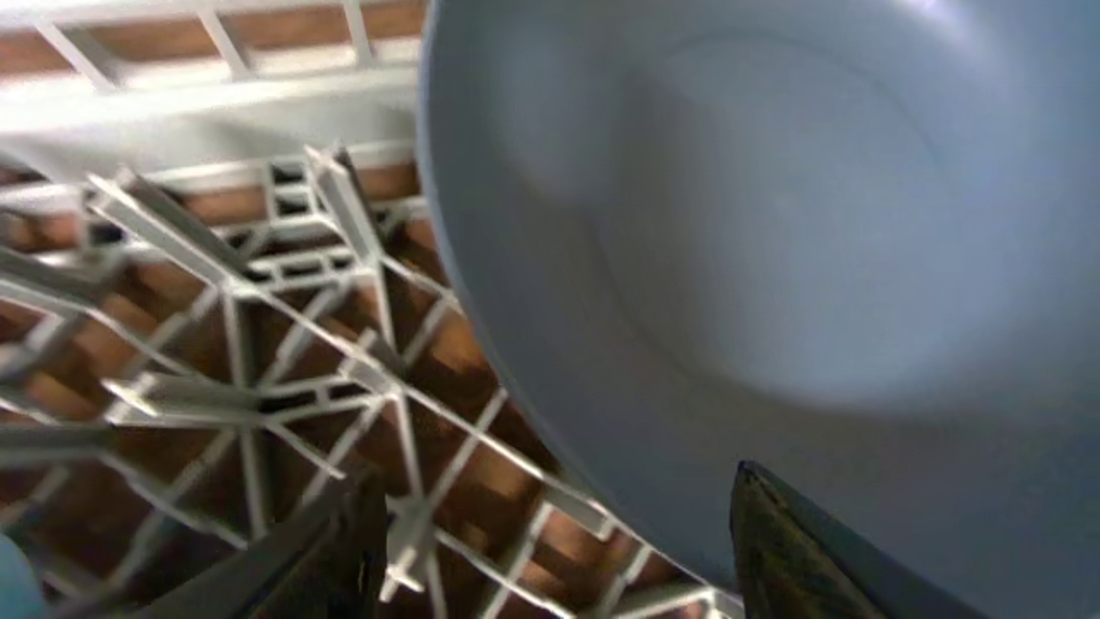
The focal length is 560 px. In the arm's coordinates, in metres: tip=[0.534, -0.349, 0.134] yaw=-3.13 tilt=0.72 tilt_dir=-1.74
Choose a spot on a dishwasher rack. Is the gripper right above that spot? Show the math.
Dishwasher rack: pixel (226, 344)
Where the gripper would land: (495, 486)
Error right in the image ≈ -0.103 m
Error up in the image ≈ 0.051 m
Image right, in the arm's axes = (cos(yaw), sin(yaw)) = (cos(-3.13), sin(-3.13)) = (-1.000, -0.012)
Image up, in the arm's axes = (-sin(yaw), cos(yaw)) = (0.012, -1.000)
Move = error right × image right + error up × image up = -0.103 × (-1.000, -0.012) + 0.051 × (0.012, -1.000) = (0.104, -0.050) m
New position = tip + move = (0.534, -0.349) + (0.104, -0.050) = (0.638, -0.399) m
Length of the move = √(0.104² + (-0.050)²) = 0.115 m
Lined up (within 0.02 m)? 0.115 ≥ 0.02, so no
